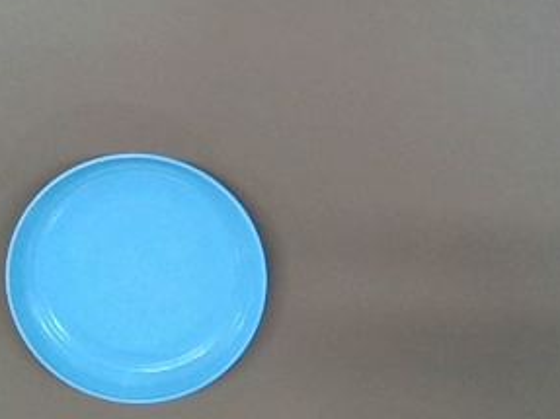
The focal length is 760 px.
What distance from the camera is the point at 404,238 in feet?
1.99

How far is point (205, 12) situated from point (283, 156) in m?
0.12

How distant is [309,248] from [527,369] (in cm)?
21.1

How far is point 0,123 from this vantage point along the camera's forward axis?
56.6 cm

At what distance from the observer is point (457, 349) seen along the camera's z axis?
631 millimetres

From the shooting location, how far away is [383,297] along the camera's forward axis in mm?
617

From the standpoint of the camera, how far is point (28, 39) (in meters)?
0.55

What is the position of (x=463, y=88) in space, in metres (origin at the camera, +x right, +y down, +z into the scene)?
(0.141, -0.094, 0.585)

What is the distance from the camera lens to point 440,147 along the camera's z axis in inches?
23.36

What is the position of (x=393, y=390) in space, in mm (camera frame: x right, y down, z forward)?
(93, 149, 635)

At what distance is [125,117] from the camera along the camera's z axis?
57.2 cm

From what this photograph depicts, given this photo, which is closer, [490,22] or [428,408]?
[490,22]

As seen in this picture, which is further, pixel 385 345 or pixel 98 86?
pixel 385 345

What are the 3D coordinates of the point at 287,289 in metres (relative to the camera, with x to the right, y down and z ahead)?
(0.006, 0.063, 0.610)

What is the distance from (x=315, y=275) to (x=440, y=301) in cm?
10.4

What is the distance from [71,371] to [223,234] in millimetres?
163

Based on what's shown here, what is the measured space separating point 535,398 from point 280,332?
0.732 feet

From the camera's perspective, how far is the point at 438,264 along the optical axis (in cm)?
61.4

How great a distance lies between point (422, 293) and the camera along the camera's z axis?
61.9 cm

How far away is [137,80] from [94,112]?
1.61 inches
